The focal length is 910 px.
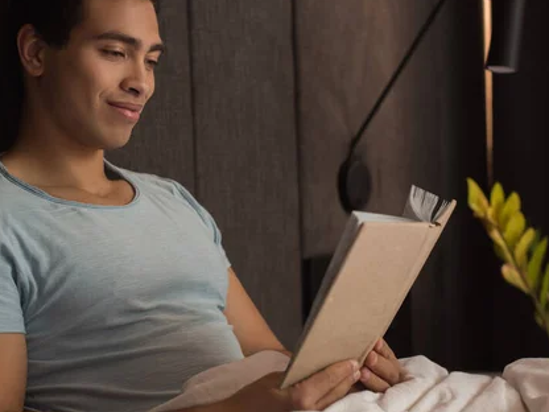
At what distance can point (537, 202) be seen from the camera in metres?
2.72

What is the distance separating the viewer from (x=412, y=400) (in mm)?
1168

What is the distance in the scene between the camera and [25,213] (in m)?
1.27

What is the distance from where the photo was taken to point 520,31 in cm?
212

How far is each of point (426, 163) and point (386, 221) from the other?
165 centimetres

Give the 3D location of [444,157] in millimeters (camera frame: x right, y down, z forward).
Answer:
(503, -143, 2716)

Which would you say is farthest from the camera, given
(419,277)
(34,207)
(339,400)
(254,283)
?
(419,277)

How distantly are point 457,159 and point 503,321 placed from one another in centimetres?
53

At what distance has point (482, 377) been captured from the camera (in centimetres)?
127

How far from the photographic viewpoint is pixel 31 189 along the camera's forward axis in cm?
132

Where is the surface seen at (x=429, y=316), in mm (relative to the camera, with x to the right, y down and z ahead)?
(447, 318, 2646)

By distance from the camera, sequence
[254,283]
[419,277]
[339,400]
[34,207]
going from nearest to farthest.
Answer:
[339,400], [34,207], [254,283], [419,277]

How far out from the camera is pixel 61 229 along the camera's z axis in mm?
1290

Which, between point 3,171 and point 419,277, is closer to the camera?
point 3,171

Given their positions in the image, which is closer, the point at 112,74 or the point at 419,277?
the point at 112,74

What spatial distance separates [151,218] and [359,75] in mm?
1044

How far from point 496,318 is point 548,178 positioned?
1.54 feet

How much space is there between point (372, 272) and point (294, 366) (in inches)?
5.7

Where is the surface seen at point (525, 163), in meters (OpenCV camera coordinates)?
(0.75, -0.13, 2.74)

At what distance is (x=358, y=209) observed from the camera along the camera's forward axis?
2303 millimetres

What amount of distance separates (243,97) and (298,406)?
0.98 meters

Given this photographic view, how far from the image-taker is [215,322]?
1.46 meters

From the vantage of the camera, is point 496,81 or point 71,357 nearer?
point 71,357
